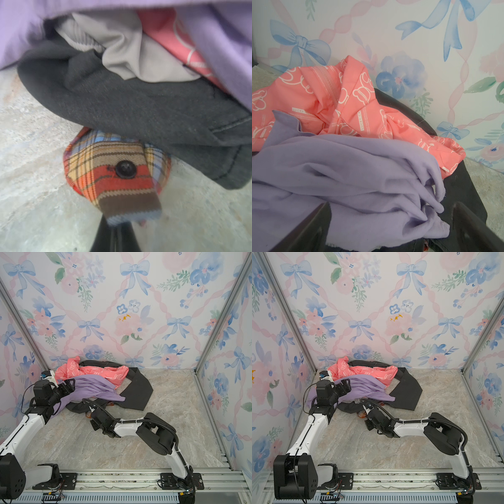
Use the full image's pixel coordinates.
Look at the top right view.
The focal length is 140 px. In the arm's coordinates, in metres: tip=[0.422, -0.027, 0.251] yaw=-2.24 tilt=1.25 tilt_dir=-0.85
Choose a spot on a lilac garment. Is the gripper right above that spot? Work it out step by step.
Lilac garment: pixel (346, 174)
Where the gripper would land: (342, 237)
Offset right in the picture ≈ -0.019 m (measured parallel to the ground, though from here the point appears right of the landing spot)
Offset up in the picture ≈ 0.053 m
Picture right, in the arm's axes = (cos(yaw), sin(yaw)) = (cos(-2.24), sin(-2.24)) = (-0.620, -0.784)
Picture up, in the arm's axes = (-sin(yaw), cos(yaw)) = (0.784, -0.620)
Move = offset right × picture right + offset up × picture up = -0.019 × (-0.620, -0.784) + 0.053 × (0.784, -0.620) = (0.053, -0.018) m
Goal = tip + move = (0.422, -0.027) + (0.053, -0.018) = (0.475, -0.045) m
Length of the move = √(0.053² + (-0.018)²) = 0.056 m
Lined up (within 0.02 m)? 0.056 ≥ 0.02, so no
